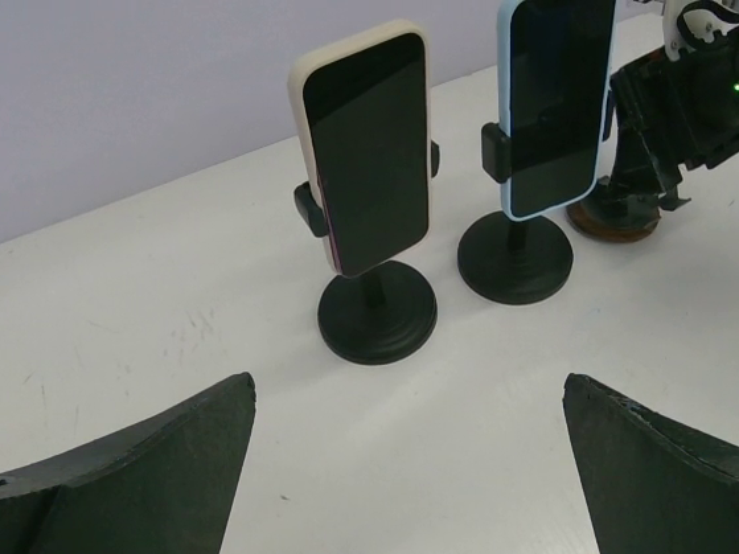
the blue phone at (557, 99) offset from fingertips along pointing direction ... 24 cm
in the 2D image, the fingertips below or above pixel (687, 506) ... above
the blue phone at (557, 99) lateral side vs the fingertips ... right
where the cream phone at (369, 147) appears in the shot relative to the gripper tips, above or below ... above
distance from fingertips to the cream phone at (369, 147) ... 17 cm
